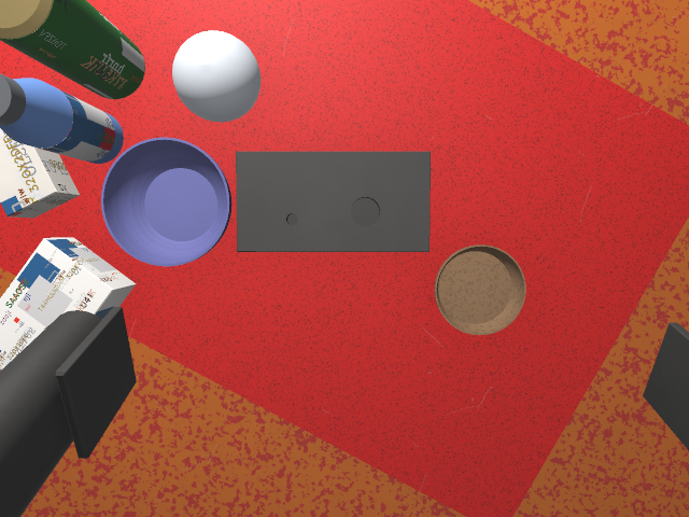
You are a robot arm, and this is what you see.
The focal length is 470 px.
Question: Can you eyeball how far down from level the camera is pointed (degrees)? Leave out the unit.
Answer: 87

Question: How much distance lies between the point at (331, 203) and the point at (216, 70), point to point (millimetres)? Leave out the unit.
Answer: 124

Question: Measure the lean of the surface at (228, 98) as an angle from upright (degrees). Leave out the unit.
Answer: 39

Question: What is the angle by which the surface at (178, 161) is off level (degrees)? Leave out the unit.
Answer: 46

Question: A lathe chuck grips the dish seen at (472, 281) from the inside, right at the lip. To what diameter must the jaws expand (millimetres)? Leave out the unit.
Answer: 73

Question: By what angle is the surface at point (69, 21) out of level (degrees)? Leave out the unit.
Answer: 90

